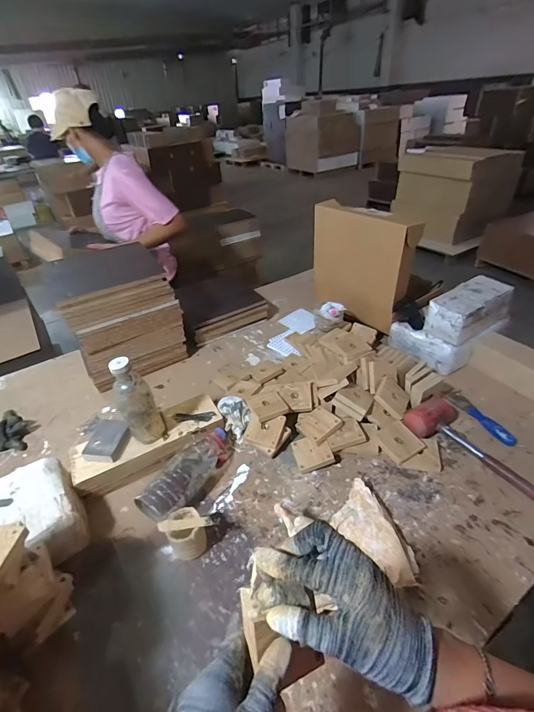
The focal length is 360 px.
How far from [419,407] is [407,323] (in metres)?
0.31

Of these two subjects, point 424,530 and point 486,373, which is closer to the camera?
point 424,530

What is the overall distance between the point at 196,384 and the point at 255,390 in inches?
8.30

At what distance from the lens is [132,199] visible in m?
1.41

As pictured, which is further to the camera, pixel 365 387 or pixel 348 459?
pixel 365 387

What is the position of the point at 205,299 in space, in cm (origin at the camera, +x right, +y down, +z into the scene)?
(-24.1, -21.9, 138.3)

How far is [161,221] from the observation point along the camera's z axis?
145.8 cm

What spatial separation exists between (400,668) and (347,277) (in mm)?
1026

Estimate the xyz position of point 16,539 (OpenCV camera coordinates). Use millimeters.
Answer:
(-329, 241, 467)

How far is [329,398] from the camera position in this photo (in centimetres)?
91.4

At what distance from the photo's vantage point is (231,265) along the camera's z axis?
226.0 centimetres

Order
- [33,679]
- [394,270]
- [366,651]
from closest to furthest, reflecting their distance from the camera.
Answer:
[366,651], [33,679], [394,270]

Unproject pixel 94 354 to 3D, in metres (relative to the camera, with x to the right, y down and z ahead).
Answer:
(-0.467, -0.004, 0.964)

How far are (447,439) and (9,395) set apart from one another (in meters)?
1.18

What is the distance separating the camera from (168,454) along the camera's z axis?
0.81 metres

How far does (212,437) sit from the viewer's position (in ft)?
2.67

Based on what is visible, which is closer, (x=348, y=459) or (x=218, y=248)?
(x=348, y=459)

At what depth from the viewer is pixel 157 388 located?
41.32 inches

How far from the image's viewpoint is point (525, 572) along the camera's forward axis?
58.9 centimetres

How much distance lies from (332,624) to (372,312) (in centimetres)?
97.4

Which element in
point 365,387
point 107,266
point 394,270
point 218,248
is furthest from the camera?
point 218,248

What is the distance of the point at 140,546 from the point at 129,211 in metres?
1.25

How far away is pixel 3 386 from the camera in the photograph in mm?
1058
